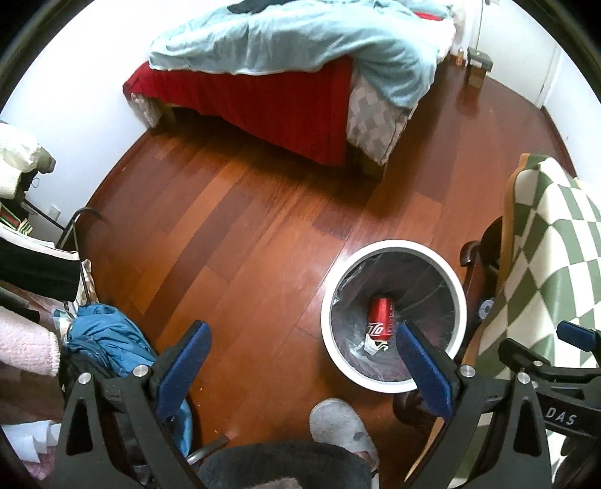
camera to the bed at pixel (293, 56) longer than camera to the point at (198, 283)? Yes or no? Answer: No
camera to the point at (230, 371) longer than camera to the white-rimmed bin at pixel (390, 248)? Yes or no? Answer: Yes
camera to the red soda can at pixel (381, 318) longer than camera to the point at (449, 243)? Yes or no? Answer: No
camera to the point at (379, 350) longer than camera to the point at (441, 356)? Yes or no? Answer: Yes
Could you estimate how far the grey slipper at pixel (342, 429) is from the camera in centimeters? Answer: Roughly 42.4 cm from the viewpoint.
